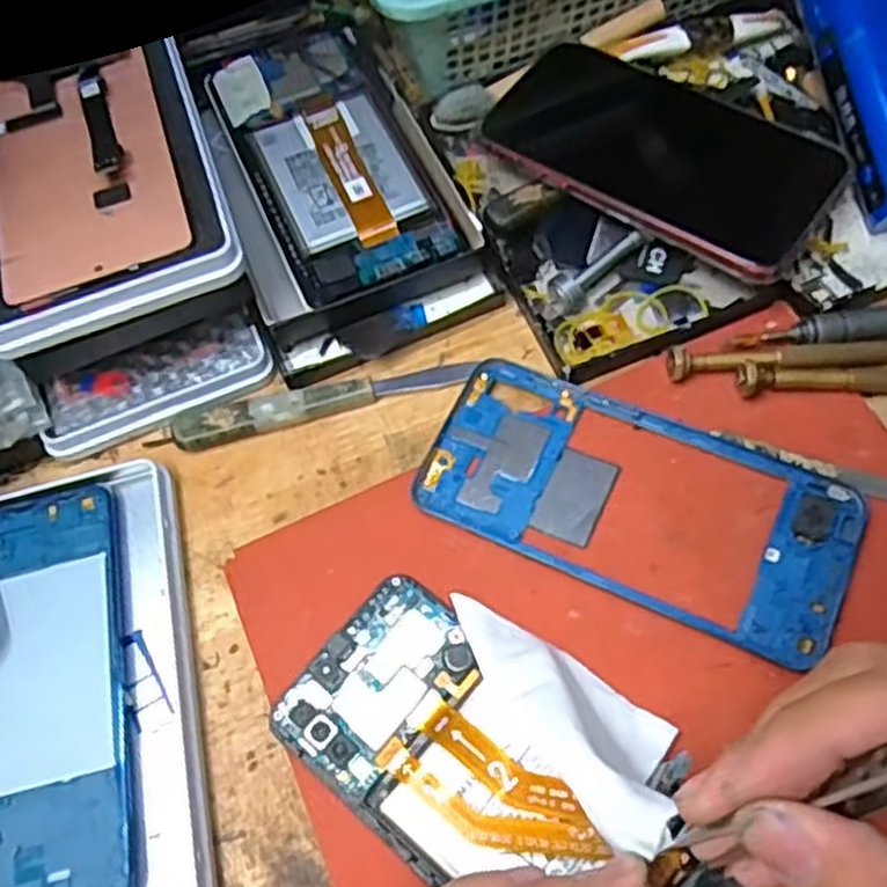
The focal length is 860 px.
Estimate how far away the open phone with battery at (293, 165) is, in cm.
39.9
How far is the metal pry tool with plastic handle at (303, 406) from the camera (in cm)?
35.9
